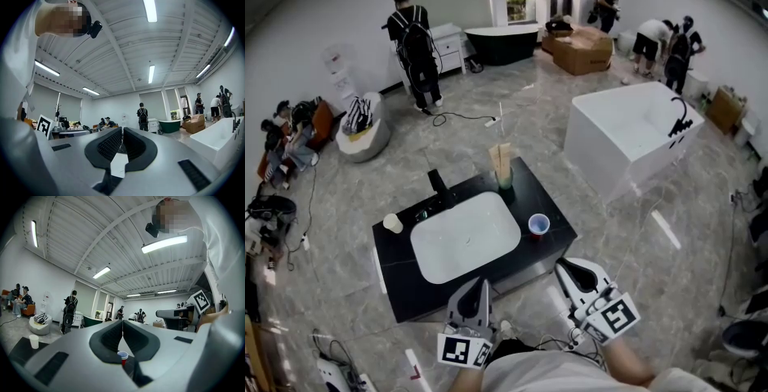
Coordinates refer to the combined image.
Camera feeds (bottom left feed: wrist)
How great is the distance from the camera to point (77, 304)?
2789 mm

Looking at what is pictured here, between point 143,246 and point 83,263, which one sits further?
point 83,263

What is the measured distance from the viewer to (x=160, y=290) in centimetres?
382.2

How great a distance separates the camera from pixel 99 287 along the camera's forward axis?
159.72 inches

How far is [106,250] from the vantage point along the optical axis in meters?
1.56

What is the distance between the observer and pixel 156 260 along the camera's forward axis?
167.7 centimetres

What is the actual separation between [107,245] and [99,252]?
0.42m

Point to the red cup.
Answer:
(122, 357)

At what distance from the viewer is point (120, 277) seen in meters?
2.94

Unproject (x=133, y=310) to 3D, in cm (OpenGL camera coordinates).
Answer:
(94.9, -151.5, -481.3)

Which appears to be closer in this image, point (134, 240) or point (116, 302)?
point (134, 240)

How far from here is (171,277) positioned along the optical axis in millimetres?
2357

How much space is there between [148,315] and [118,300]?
296.0 cm

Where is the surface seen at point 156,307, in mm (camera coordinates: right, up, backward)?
(2565, -1096, -3932)

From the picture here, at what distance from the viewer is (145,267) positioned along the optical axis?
2094 mm

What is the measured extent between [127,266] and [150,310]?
3.66 m

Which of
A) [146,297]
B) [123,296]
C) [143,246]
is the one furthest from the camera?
[123,296]

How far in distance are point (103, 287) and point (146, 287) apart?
9.903 ft
